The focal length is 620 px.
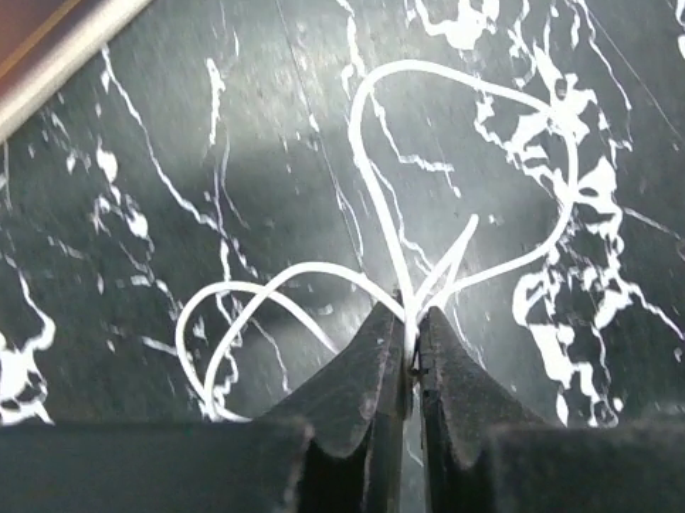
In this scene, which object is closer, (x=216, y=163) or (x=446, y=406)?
(x=446, y=406)

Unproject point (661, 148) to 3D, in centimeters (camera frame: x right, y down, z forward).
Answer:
(13.3, -4.5, 23.9)

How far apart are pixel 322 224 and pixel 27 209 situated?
0.10 meters

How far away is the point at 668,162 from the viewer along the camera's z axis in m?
0.24

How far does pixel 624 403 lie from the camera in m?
0.26

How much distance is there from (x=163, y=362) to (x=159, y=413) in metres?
0.02

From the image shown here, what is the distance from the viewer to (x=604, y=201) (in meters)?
0.24

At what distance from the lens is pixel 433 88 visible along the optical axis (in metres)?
0.22

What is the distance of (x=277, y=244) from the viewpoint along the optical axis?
0.737 feet

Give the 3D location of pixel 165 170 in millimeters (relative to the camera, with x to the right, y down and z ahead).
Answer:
(-59, -29, 216)

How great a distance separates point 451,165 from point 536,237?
0.05m

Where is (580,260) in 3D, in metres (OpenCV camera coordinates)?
(0.098, 0.002, 0.242)

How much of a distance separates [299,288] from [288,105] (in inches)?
2.58

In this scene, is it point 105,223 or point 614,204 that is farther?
point 614,204

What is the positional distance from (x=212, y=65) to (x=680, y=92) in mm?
185

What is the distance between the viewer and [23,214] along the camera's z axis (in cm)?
21.2

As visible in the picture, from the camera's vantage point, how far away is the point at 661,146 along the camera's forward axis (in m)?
0.24

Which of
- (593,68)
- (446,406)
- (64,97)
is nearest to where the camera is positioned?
(446,406)

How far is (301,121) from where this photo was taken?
219 mm

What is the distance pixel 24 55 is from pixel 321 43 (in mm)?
90

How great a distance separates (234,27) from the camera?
0.21m

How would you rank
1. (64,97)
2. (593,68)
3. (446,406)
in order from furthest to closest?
1. (593,68)
2. (64,97)
3. (446,406)
